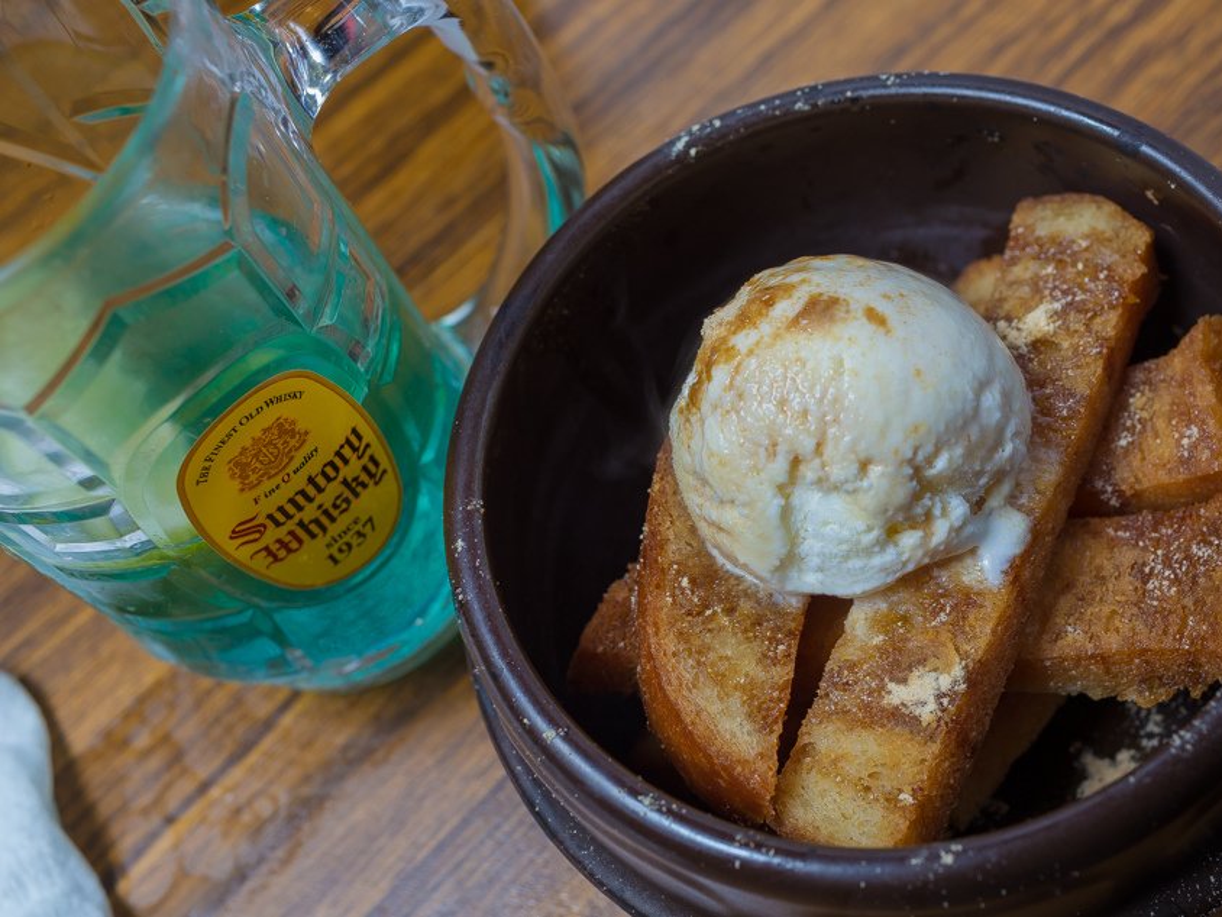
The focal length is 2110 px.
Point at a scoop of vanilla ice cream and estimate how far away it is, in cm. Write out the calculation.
Pixel: (846, 426)
Endpoints: (681, 490), (1014, 362)
Size in pixels = √((1014 − 681)² + (490 − 362)²) = 357 px
Physical size ≈ 5.0 cm
Distance = focal length × physical size ÷ size in pixels = 2110 × 5.0 ÷ 357 = 29.6 cm
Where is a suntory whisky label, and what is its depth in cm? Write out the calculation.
Pixel: (293, 484)
Endpoints: (191, 449), (394, 519)
Size in pixels = √((394 − 191)² + (519 − 449)²) = 215 px
Physical size ≈ 3.3 cm
Distance = focal length × physical size ÷ size in pixels = 2110 × 3.3 ÷ 215 = 32.4 cm
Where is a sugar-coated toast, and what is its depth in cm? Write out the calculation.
Pixel: (957, 612)
Endpoints: (847, 843), (1119, 212)
Size in pixels = √((1119 − 847)² + (843 − 212)²) = 687 px
Physical size ≈ 9.7 cm
Distance = focal length × physical size ÷ size in pixels = 2110 × 9.7 ÷ 687 = 29.8 cm
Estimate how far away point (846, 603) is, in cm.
31.3
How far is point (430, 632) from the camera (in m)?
0.367
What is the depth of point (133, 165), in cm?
28.8
